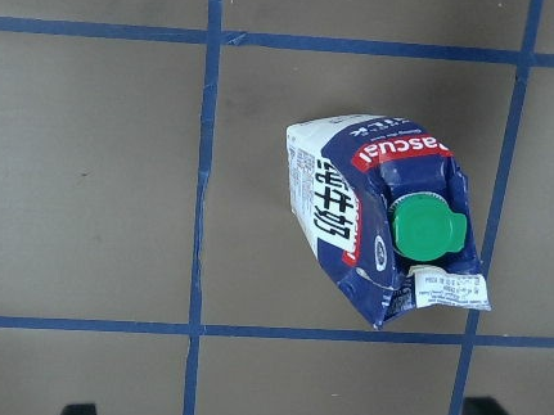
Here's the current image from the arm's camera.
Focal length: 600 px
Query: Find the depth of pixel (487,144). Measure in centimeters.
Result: About 48.4 cm.
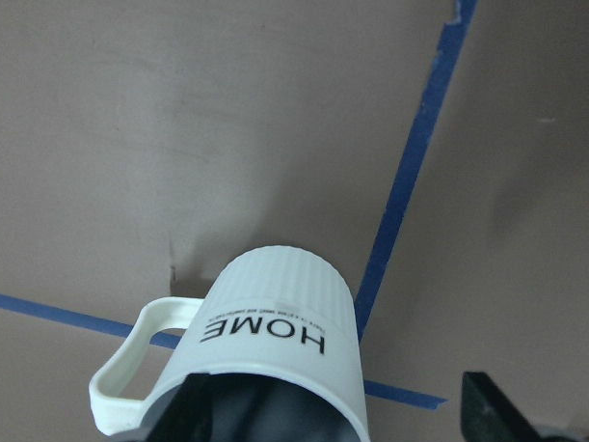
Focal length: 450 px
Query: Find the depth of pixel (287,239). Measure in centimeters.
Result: About 22.8 cm.
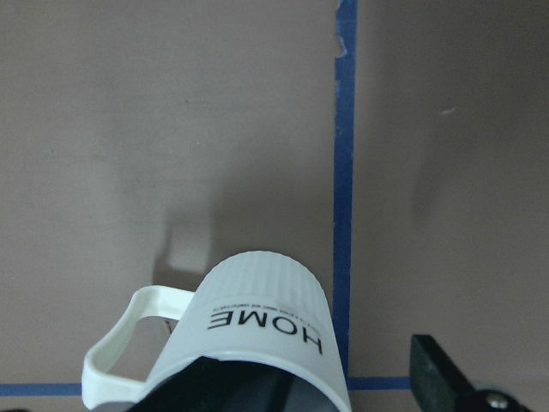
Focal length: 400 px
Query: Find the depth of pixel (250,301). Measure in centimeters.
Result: About 15.3 cm.
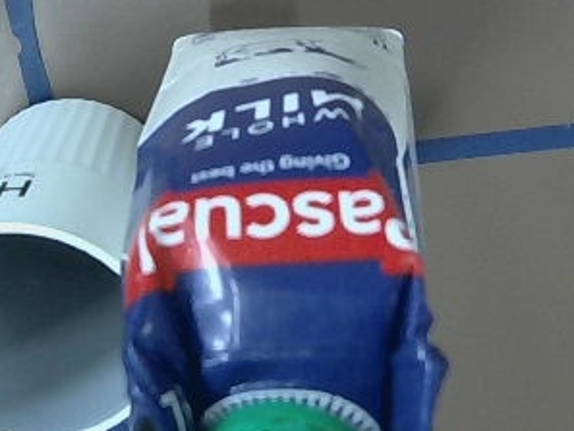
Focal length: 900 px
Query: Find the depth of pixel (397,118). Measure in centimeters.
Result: About 21.4 cm.
